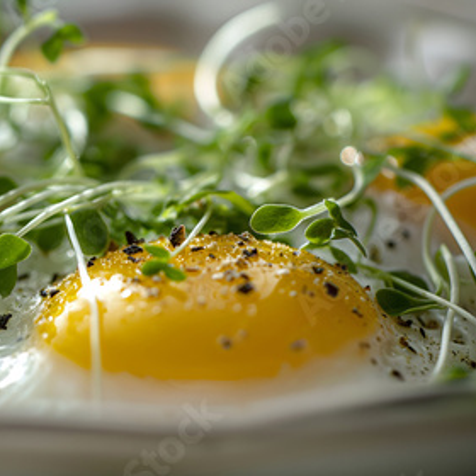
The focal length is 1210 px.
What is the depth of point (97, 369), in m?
0.141
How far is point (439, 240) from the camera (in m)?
0.182
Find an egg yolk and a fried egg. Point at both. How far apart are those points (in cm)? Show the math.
Egg yolk: pixel (211, 311), depth ~ 14.5 cm
Fried egg: pixel (157, 337), depth ~ 14.4 cm
Offset across the image ~ 0.7 cm
Depth offset = 14.5 - 14.4 = 0.1 cm
Straight-line distance = sqrt(offset across the image**2 + depth offset**2) = sqrt(0.7**2 + 0.1**2) = 0.7 cm
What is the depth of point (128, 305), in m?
0.147
